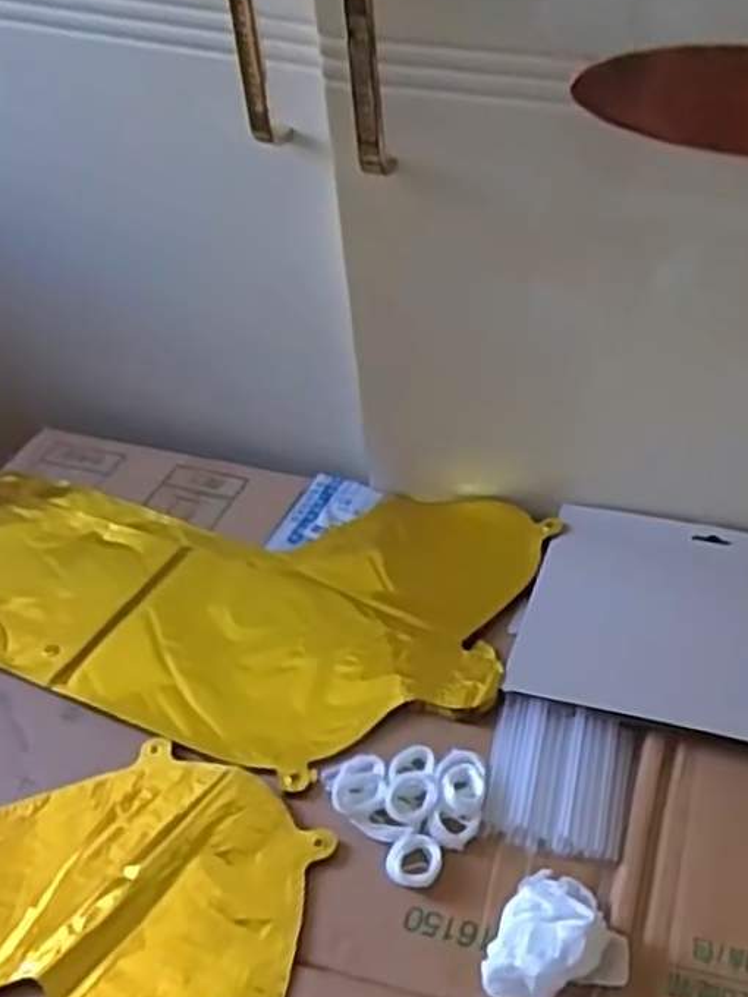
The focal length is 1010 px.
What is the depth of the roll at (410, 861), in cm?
48.0
